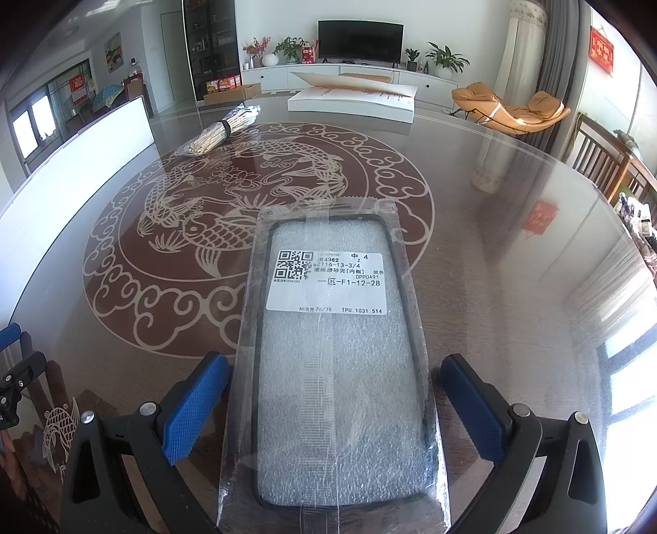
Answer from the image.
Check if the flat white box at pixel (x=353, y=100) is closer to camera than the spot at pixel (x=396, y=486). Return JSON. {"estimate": false}
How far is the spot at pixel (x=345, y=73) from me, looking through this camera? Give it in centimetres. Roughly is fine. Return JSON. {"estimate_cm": 188}
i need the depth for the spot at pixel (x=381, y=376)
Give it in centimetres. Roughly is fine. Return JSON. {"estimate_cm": 10}
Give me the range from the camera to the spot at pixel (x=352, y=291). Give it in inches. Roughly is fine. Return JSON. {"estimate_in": 5}
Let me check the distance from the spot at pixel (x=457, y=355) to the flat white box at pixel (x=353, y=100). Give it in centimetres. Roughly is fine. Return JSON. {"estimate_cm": 38}
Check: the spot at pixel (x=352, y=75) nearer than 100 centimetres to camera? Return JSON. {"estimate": false}
